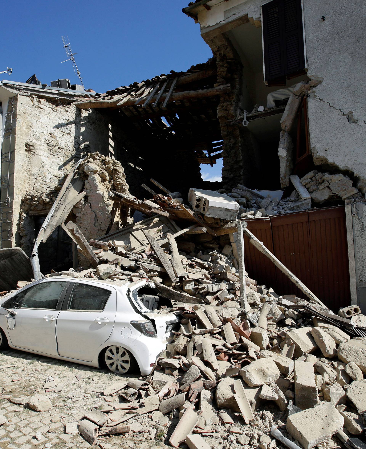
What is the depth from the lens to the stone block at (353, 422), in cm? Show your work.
Edge pixels: (340, 412), (362, 432)
Physical span parallel to the image plane: about 32.4 cm
Span in the image = sqrt((362 - 340)^2 + (432 - 412)^2) = 30 px
Focal length: about 290 px
Distance from the camera = focal length * physical span / span in the image = 290 * 32.4 / 30 = 313.2 cm
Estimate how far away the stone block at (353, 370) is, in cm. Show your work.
Edge pixels: (346, 364), (362, 380)
Physical span parallel to the image plane: about 30.5 cm
Span in the image = sqrt((362 - 346)^2 + (380 - 364)^2) = 23 px
Distance from the camera = focal length * physical span / span in the image = 290 * 30.5 / 23 = 384.6 cm
